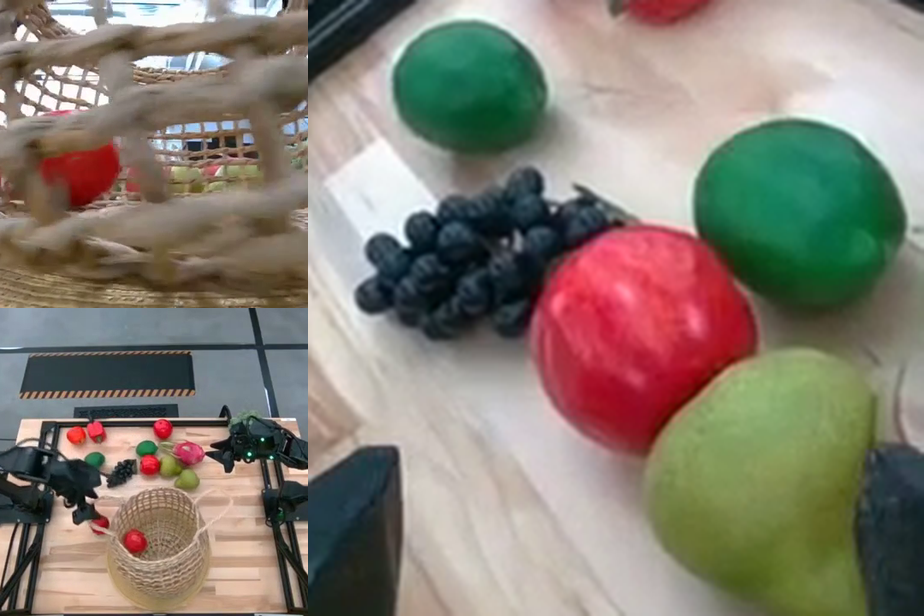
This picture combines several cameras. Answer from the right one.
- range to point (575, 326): 37.1cm.
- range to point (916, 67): 48.0cm.
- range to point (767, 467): 31.7cm.
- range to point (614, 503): 40.4cm.
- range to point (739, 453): 32.1cm.
